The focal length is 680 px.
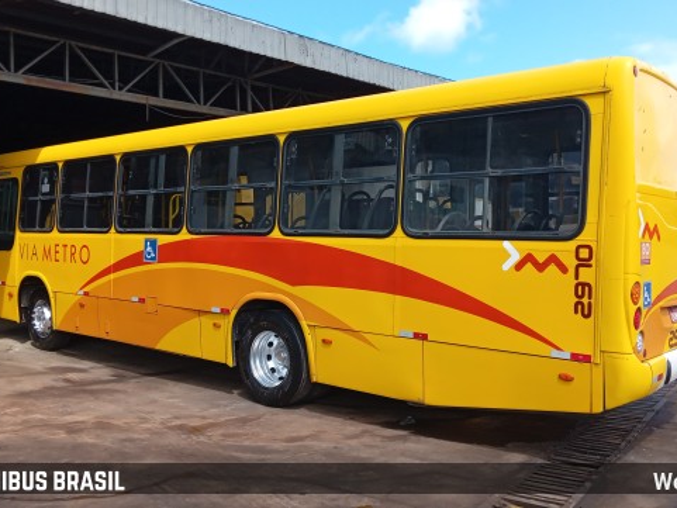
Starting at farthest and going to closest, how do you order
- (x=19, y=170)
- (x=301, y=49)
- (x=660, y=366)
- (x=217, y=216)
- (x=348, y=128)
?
(x=301, y=49)
(x=19, y=170)
(x=217, y=216)
(x=348, y=128)
(x=660, y=366)

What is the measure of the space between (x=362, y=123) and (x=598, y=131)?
2.13m

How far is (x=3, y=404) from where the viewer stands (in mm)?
7086

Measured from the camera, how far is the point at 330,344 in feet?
20.4

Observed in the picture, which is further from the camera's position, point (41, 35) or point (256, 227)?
point (41, 35)

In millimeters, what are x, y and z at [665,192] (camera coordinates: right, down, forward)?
(2492, -473, 5129)

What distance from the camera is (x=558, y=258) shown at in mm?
4735

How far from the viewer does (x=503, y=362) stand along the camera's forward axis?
5.03 metres

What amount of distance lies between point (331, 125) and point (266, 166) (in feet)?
2.99

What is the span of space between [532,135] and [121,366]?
656cm

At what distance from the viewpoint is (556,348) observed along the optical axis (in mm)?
4770

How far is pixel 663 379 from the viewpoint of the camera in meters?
4.96

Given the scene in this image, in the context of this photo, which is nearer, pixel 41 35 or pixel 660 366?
pixel 660 366

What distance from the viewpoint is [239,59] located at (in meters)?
14.8

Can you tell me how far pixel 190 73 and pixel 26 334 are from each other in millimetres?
6703

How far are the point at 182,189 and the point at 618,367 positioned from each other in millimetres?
4977

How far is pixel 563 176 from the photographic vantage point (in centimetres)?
476

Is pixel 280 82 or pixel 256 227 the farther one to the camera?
pixel 280 82

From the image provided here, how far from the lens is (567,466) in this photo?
4.96m

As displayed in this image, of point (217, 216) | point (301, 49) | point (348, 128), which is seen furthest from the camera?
point (301, 49)

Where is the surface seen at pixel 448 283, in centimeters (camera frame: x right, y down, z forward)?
(86, 23, 534)

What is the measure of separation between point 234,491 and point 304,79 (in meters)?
12.5

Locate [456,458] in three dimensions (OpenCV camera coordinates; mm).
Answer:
(911, 1571, 5230)
